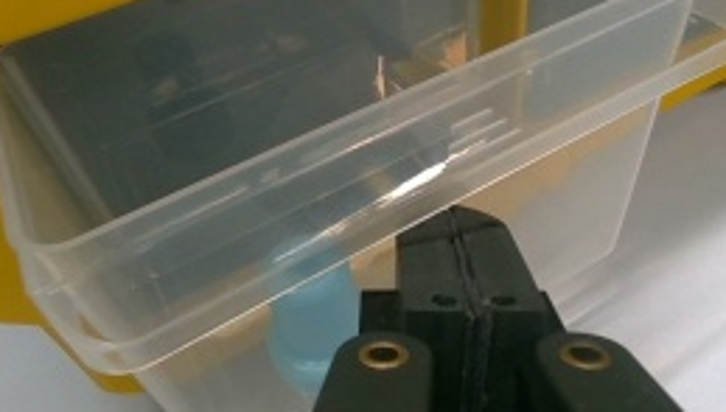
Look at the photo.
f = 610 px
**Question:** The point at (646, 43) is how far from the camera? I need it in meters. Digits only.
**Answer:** 0.091

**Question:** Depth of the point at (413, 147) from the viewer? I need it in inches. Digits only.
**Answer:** 3.2

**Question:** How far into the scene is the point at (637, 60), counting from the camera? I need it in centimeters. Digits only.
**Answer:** 9.3

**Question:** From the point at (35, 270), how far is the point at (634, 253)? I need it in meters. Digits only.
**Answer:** 0.174

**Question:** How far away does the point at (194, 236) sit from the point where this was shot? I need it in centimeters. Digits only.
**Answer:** 7.1

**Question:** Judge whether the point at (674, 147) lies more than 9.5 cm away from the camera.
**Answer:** yes

